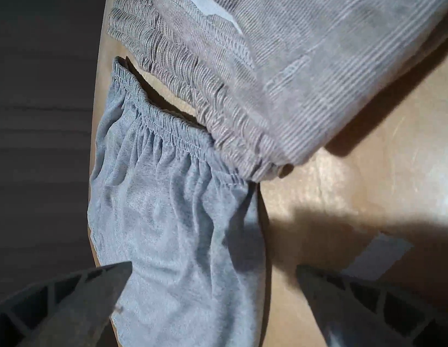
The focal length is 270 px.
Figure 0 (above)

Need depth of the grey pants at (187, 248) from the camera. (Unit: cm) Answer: about 16.7 cm
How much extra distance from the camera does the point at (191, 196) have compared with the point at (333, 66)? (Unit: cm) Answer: about 9.5 cm
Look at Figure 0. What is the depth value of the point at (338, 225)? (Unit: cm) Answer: about 9.9 cm
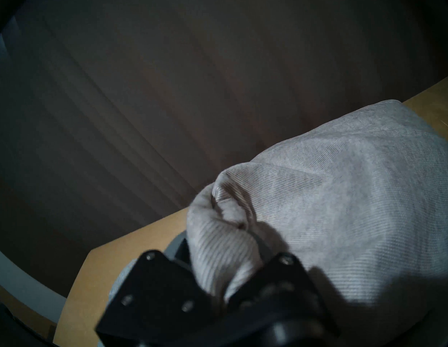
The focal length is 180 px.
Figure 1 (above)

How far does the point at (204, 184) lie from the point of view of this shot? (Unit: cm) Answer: about 98.7 cm
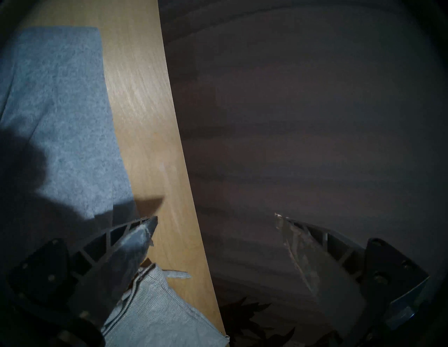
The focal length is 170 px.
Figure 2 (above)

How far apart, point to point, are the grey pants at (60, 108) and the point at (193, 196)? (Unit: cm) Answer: about 93.8 cm
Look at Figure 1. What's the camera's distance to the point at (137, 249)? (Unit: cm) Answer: about 33.6 cm
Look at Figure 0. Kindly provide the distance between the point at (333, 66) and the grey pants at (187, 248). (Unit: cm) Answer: about 13.5 cm
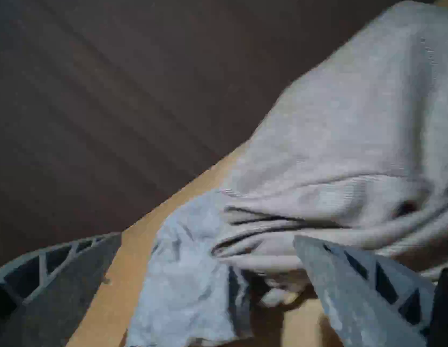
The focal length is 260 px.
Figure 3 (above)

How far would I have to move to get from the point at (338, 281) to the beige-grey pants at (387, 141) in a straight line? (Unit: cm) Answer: about 10.8 cm
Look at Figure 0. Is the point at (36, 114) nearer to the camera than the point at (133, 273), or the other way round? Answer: the point at (133, 273)
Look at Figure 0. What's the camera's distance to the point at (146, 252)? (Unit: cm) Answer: about 25.8 cm
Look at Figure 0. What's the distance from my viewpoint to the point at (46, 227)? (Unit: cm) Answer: about 120.8 cm
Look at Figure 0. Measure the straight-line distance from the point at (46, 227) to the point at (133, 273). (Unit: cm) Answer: about 118.7 cm
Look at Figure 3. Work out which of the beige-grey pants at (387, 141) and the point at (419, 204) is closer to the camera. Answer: the point at (419, 204)
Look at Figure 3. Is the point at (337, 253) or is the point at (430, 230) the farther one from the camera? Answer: the point at (430, 230)
